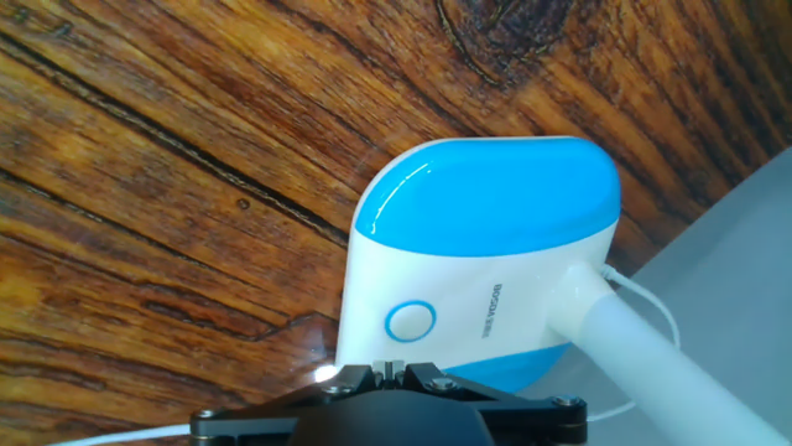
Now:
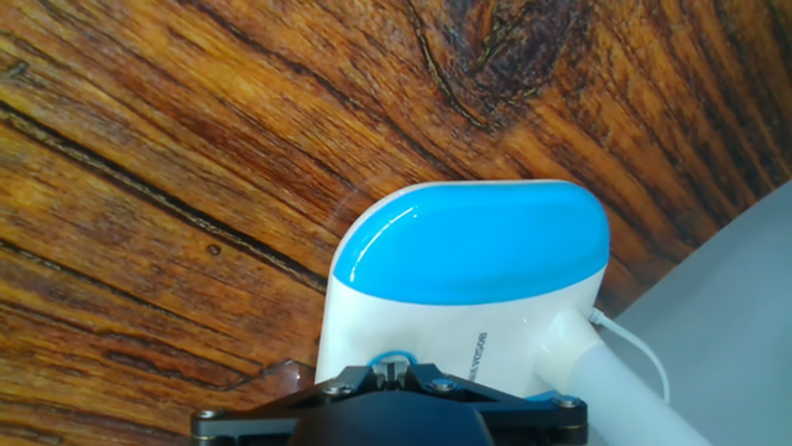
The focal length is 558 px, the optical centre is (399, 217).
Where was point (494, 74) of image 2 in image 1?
[506, 32]
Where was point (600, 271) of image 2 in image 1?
[612, 226]
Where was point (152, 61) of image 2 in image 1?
[184, 21]
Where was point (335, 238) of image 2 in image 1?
[356, 194]
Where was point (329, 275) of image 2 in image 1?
[351, 229]
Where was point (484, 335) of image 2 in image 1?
[499, 286]
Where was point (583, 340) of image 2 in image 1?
[595, 292]
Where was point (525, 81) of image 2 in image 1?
[537, 38]
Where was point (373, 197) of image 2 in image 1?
[391, 154]
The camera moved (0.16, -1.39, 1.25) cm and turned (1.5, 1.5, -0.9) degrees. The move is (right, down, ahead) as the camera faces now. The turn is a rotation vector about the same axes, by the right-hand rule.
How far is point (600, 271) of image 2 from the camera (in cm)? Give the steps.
Match in image 1: (612, 226)
Lens distortion: small
Corrected for the turn = (612, 226) rotated by (-1.5, -1.5, 0.9) degrees = (595, 244)
Shift in y = 244 - 271 = -27 px
Pixels from centre = 244 - 217 = 27 px
Depth = (focal length × move down - pixels from centre × move ahead) / shift = (558 × (-1.39) - 27 × 1.25) / (-27) = (-775.62 - 33.75) / (-27) = -809.37 / (-27) = 30.0 cm
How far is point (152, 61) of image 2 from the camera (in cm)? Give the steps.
Match in image 1: (184, 21)
Lens distortion: small
Corrected for the turn = (184, 21) rotated by (-1.5, -1.5, 0.9) degrees = (172, 32)
Shift in y = 32 - 61 = -29 px
Pixels from centre = 32 - 217 = -185 px
Depth = (focal length × move down - pixels from centre × move ahead) / shift = (558 × (-1.39) - (-185) × 1.25) / (-29) = (-775.62 - (-231.25)) / (-29) = -544.37 / (-29) = 18.8 cm
